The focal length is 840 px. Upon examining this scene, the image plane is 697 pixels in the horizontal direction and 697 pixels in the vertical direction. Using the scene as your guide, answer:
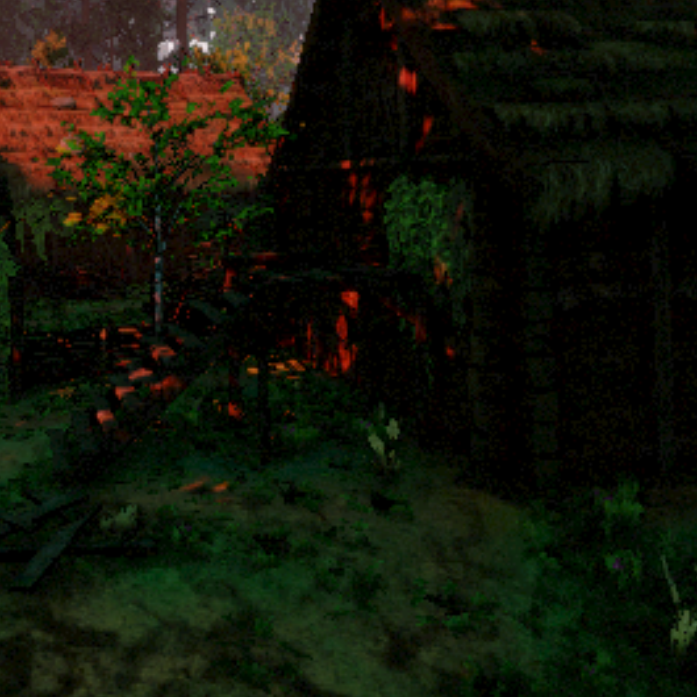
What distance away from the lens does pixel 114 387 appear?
10.9m

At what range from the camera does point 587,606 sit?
9.05m

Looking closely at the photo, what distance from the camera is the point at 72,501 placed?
29.7 feet

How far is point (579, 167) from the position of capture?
32.3 ft

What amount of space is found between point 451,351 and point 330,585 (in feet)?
13.3

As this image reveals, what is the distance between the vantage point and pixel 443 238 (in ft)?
36.8

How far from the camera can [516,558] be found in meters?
9.52

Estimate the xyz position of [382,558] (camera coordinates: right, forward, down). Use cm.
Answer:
(24, 911, 198)

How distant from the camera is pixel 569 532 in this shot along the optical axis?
9.60 meters

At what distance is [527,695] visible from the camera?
7.72 metres

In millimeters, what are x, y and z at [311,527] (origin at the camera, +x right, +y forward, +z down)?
(-466, 9376, 1779)

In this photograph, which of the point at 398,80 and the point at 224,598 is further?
the point at 398,80

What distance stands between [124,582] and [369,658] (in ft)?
7.32

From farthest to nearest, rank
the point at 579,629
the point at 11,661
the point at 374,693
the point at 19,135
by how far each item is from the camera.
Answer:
the point at 19,135, the point at 579,629, the point at 374,693, the point at 11,661

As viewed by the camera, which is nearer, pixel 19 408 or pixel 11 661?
pixel 11 661

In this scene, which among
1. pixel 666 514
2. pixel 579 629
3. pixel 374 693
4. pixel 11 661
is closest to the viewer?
pixel 11 661

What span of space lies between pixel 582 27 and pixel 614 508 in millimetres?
6294

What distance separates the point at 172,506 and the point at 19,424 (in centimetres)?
499

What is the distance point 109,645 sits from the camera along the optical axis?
7.18 m

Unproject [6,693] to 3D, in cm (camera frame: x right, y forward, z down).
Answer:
(-256, 642, 252)

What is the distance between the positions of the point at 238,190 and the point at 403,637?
23.8 metres

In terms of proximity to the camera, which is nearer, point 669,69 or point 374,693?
point 374,693

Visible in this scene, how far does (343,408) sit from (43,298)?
1481 centimetres
